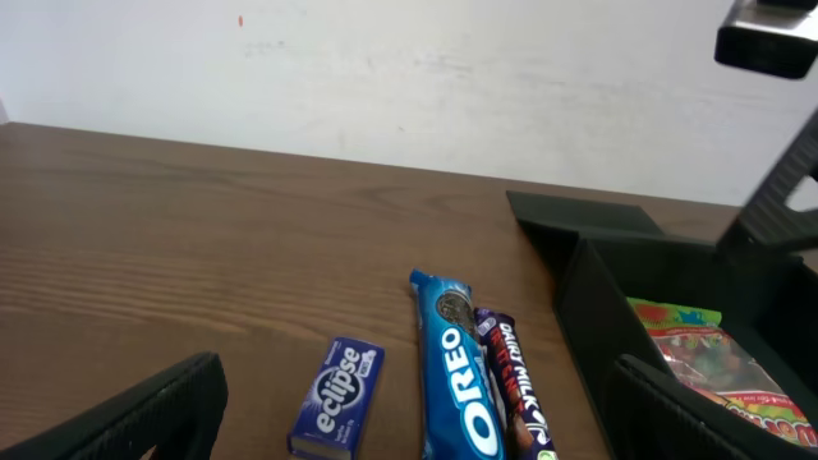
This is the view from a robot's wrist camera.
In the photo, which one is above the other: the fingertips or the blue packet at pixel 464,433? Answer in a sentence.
In the photo, the fingertips are above the blue packet at pixel 464,433.
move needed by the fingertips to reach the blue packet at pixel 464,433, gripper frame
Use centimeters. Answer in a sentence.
Move 2.9 cm right, 12.8 cm down and 8.4 cm forward.
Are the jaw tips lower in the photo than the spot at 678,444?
No.
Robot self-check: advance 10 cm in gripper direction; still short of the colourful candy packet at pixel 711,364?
yes
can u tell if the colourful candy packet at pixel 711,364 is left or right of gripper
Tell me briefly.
The colourful candy packet at pixel 711,364? right.
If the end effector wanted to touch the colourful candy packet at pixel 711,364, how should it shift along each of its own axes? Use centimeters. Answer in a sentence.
In the end effector's own frame, reaching the colourful candy packet at pixel 711,364 takes a move of 23.2 cm right, 16.2 cm down and 17.0 cm forward.
